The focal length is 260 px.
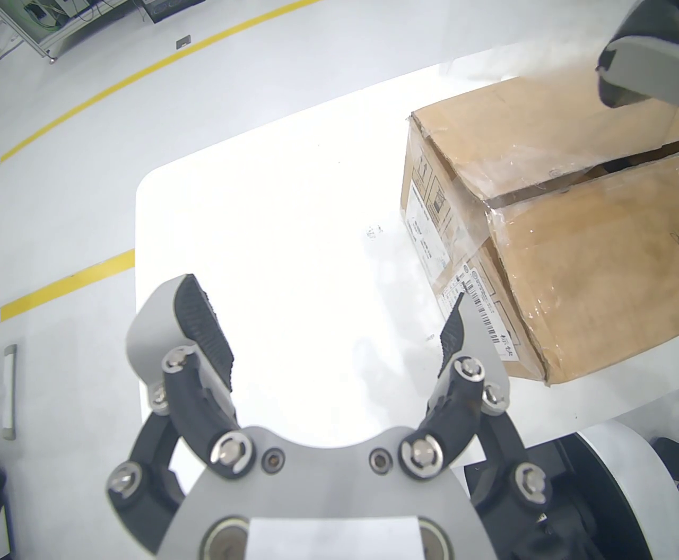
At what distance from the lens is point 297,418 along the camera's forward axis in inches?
12.91

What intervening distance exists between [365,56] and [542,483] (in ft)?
5.84

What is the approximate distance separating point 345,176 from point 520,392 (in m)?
0.38

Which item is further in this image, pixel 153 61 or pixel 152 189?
pixel 153 61

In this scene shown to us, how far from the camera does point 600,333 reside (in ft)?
0.50

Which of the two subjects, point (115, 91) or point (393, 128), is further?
point (115, 91)

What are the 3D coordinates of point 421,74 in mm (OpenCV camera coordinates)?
(166, -374, 437)

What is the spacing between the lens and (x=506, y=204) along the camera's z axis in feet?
0.57

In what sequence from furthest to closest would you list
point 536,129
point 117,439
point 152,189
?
point 117,439
point 152,189
point 536,129

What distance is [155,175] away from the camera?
0.49 m

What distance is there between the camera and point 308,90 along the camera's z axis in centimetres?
130.5

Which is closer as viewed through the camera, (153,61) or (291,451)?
(291,451)

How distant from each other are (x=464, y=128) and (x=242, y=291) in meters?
0.34

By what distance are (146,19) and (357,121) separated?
2.83 metres

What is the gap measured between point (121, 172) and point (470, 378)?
1925 millimetres

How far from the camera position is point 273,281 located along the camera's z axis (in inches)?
15.17

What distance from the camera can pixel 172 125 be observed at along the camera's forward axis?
4.655ft

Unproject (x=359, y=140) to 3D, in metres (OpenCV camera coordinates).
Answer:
(0.051, -0.239, 0.424)

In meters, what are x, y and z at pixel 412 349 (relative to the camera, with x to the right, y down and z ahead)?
(0.106, 0.086, 0.325)

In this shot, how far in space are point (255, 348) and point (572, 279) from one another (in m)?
0.35

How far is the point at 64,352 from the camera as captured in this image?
1157 mm

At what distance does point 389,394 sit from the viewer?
1.036ft

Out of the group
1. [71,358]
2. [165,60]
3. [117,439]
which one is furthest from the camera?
[165,60]
